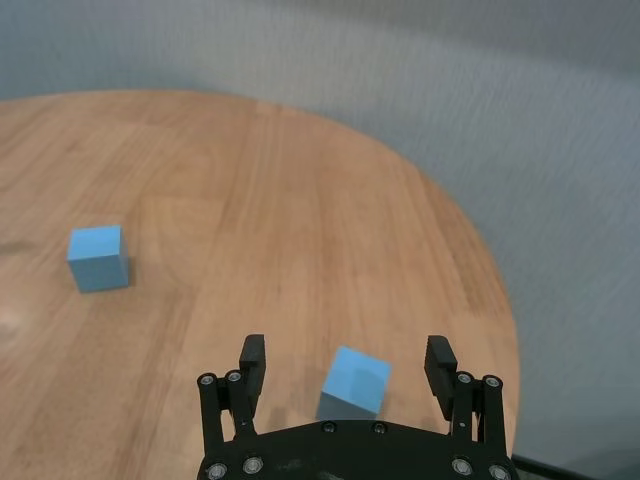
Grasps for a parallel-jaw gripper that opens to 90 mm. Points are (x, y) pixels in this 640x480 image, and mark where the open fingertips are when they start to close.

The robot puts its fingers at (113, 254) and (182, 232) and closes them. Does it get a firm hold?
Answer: No

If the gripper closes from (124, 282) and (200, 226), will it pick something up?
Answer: No

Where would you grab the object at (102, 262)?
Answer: [[60, 272], [144, 262]]

